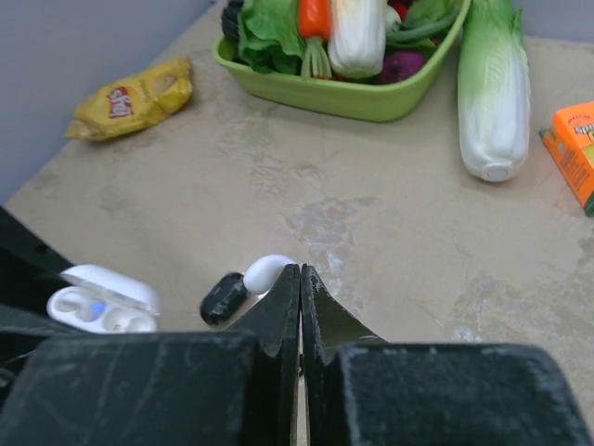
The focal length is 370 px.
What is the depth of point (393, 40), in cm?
50.7
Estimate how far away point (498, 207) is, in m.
0.42
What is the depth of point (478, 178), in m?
0.44
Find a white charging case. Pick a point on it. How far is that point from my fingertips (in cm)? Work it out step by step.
Where the fingertips would meet: pixel (300, 272), depth ≈ 14.9 cm
White charging case: pixel (104, 302), depth ≈ 22.7 cm
Forward = object depth − fingertip depth = 22.7 − 14.9 = 7.8 cm
Right of the fingertips ≈ -12.4 cm
Down from the fingertips ≈ 2.8 cm
Total distance = √(forward² + right² + down²) = √(7.8² + (-12.4)² + 2.8²) = 14.9 cm
